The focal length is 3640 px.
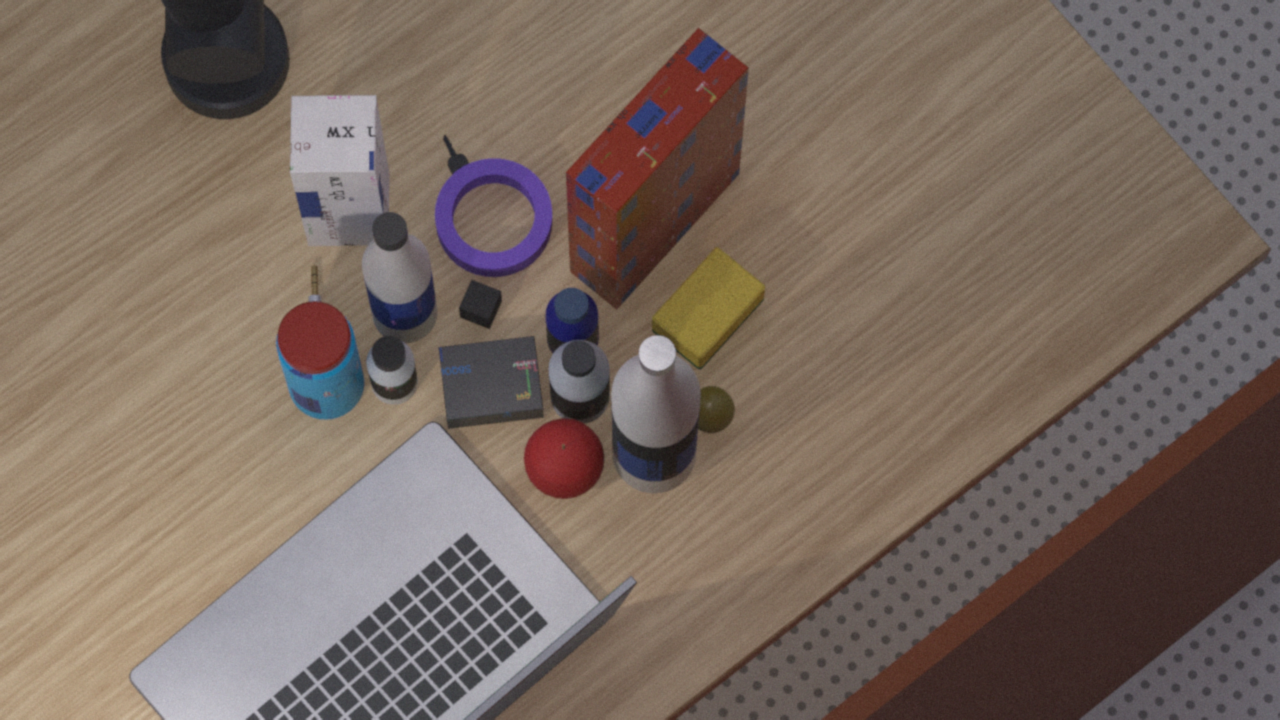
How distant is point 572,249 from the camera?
327.2 cm

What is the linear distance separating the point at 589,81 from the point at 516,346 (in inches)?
10.94

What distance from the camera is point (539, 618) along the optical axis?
323.1 cm

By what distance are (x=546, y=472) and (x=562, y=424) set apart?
4.6 cm

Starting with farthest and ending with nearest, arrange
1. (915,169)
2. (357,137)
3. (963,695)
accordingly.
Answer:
(915,169) > (357,137) > (963,695)

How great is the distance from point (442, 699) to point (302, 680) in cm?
12.5

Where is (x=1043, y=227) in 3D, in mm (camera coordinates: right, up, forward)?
(372, 122, 3356)

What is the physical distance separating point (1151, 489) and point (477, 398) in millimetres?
777

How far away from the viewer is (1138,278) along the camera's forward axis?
10.965 feet

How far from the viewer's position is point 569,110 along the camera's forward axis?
338.9 cm

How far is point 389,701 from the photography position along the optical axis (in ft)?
10.527

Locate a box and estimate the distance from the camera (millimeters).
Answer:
[338,167], 3161 millimeters

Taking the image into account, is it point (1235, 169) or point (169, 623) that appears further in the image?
point (1235, 169)

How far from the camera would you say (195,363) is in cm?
331.3

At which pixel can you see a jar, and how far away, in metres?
(320, 360), 3.158 metres

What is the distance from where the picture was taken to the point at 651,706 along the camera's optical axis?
322.1cm

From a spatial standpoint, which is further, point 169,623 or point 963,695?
point 169,623

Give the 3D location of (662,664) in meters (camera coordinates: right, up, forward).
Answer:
(0.020, -0.270, 3.232)

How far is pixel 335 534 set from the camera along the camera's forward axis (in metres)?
3.254
